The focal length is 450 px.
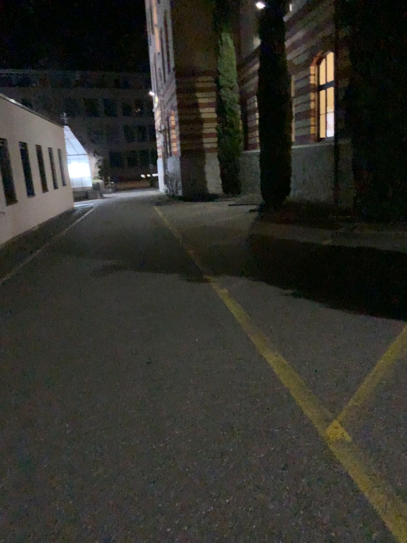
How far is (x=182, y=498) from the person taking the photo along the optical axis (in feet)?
6.97

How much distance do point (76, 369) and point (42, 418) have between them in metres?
0.71

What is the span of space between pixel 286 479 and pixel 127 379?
5.10ft

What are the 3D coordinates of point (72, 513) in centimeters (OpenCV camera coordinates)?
(-61, 115, 209)

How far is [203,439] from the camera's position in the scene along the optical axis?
2.57m

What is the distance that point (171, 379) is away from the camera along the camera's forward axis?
3320 millimetres

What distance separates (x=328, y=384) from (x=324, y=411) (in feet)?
1.08

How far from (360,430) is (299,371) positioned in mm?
804

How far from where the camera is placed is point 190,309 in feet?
16.0

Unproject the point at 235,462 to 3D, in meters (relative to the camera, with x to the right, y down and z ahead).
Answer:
(0.17, 1.02, 2.34)

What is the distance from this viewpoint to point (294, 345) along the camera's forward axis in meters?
3.73

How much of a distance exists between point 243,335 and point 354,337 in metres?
0.94

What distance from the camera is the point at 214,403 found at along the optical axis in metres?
2.94

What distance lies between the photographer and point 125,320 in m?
4.72

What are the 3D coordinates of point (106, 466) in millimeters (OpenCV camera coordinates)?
(-515, 1072, 2406)

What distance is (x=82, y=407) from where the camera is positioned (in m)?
3.04

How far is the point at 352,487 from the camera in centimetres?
207
